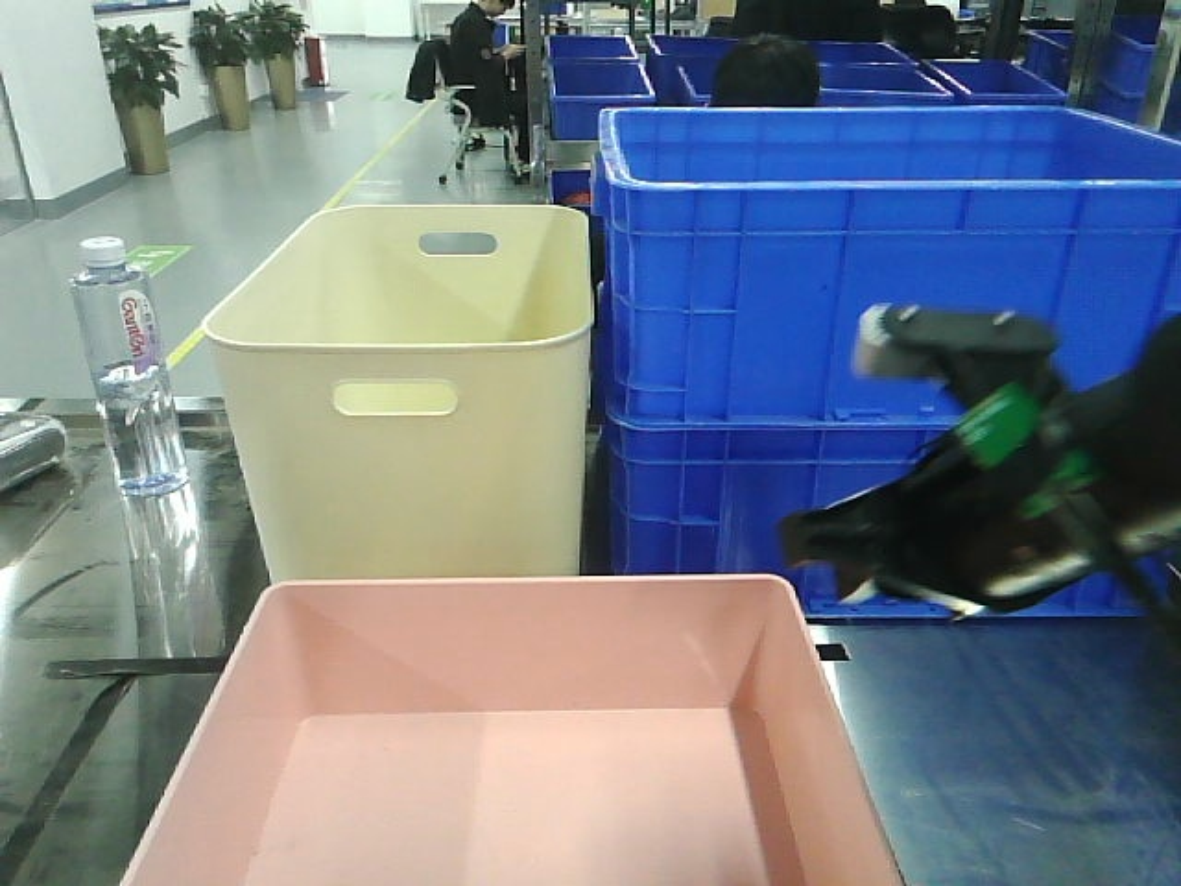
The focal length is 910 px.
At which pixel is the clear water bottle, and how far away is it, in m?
(120, 318), 0.784 m
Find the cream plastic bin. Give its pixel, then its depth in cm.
(408, 394), 94.8 cm
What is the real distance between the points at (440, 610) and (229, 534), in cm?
32.5
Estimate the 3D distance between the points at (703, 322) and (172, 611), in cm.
46.3
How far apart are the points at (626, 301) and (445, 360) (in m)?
0.126
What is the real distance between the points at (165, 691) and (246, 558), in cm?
16.2
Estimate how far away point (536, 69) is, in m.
3.068
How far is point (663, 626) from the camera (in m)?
0.571
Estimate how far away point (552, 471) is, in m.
0.609
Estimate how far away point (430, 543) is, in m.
0.624
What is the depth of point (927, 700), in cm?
61.1
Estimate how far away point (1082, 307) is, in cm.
58.0
